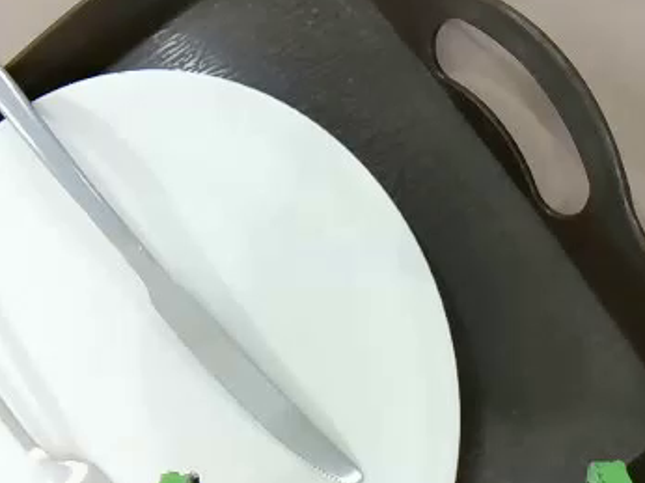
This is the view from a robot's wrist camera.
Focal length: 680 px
[request] distance from camera to point (x=604, y=12)?
1) 0.091 metres
2) 0.246 metres
3) 0.150 metres
[reply] 2
[request] Point (x=135, y=476) — depth?
1) 0.520 metres
2) 1.140 metres
3) 0.108 metres
4) 0.238 metres
[reply] 4
[request] Give an estimate of the distance between point (x=416, y=325) and point (x=135, y=476).
1) 0.070 metres
2) 0.120 metres
[reply] 2
[request] Find the real distance, not the image one, between point (x=103, y=416) and point (x=591, y=248).
1) 0.091 metres
2) 0.191 metres
[reply] 2
